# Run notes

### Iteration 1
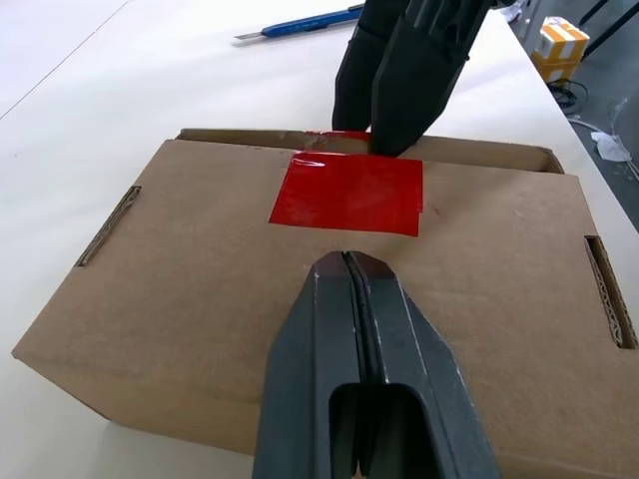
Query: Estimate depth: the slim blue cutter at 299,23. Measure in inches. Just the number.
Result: 15
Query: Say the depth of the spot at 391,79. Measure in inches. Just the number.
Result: 5
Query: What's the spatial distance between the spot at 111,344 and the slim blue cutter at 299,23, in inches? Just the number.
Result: 14

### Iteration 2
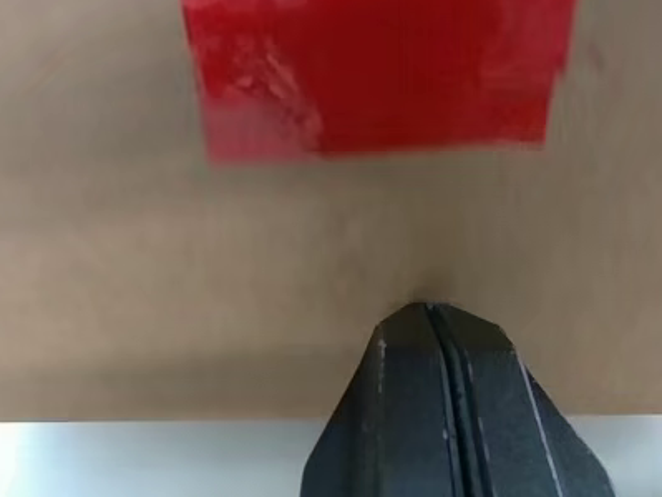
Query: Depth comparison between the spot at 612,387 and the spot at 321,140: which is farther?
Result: spot at 612,387
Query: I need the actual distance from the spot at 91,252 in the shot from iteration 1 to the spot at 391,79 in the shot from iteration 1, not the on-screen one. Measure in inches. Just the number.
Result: 4
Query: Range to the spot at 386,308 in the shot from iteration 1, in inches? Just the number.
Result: 3
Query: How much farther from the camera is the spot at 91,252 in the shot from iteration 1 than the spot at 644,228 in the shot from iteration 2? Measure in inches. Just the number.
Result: 1
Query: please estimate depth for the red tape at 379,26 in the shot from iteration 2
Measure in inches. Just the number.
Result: 3
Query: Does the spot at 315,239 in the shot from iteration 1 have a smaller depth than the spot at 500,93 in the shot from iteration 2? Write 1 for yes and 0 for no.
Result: 0
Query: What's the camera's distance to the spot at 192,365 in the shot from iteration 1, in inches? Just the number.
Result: 3
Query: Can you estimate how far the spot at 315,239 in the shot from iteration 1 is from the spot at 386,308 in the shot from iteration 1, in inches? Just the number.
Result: 2
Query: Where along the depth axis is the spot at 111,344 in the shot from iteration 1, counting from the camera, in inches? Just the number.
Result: 4
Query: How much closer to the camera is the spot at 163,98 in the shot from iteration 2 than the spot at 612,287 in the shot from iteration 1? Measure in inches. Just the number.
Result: 1
